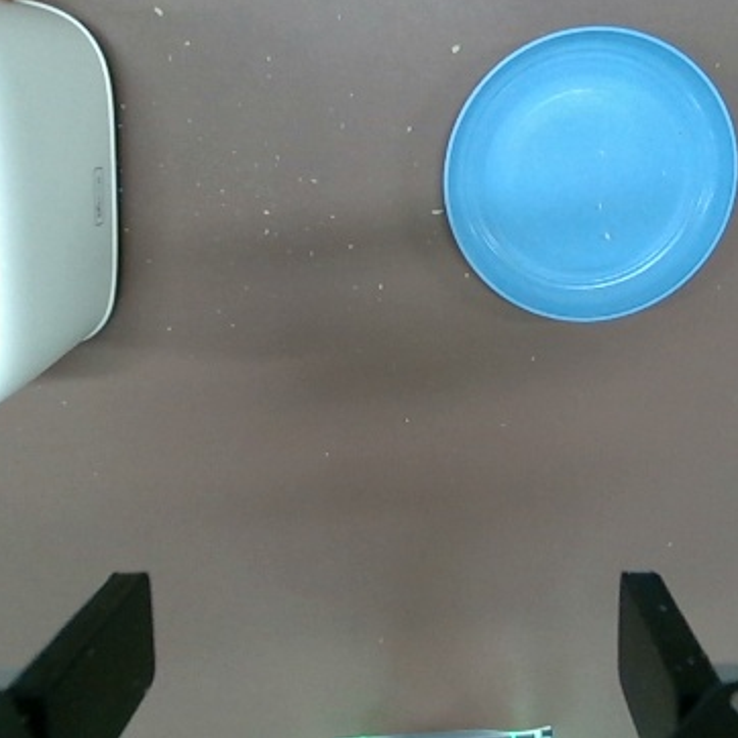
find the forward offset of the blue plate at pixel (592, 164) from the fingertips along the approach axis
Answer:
0.393 meters in the pointing direction.
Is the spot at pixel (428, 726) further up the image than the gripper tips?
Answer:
No.
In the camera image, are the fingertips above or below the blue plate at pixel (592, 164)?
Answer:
The fingertips appear below the blue plate at pixel (592, 164) in the camera image.
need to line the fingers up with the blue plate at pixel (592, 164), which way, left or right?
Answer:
right
